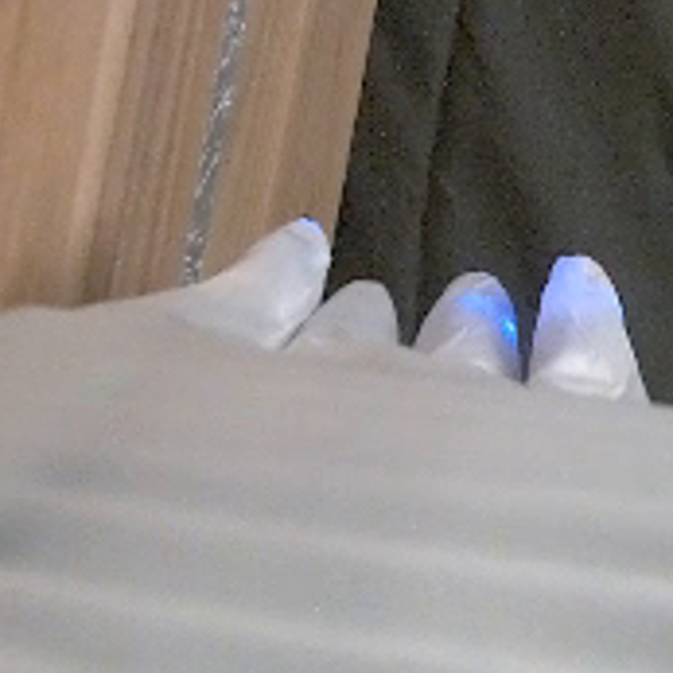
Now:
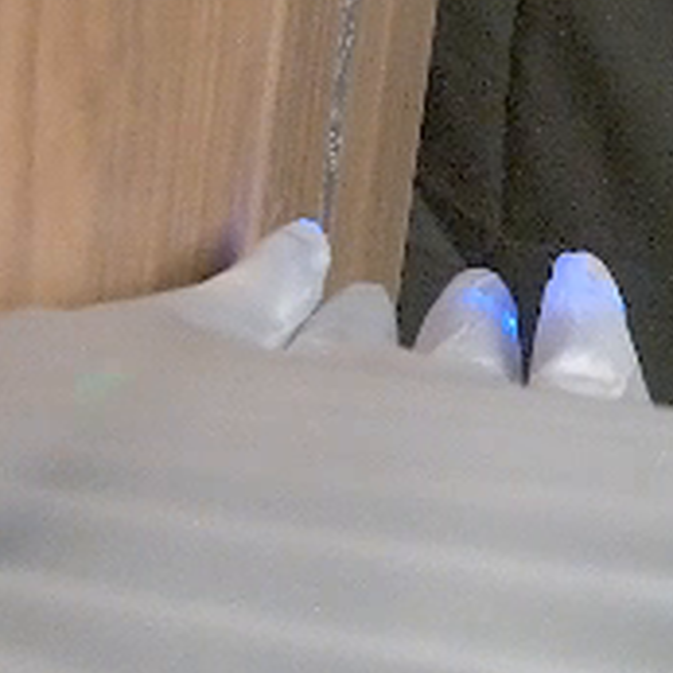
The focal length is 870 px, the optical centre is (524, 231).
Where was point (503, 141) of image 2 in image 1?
[420, 267]
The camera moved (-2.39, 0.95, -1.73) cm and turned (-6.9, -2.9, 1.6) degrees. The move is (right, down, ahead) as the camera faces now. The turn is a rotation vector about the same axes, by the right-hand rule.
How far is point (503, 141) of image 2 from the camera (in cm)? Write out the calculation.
Same point in image 1: (420, 267)
Lens distortion: small, but non-square pixels can throw off triangulation
Estimated depth: about 54.9 cm
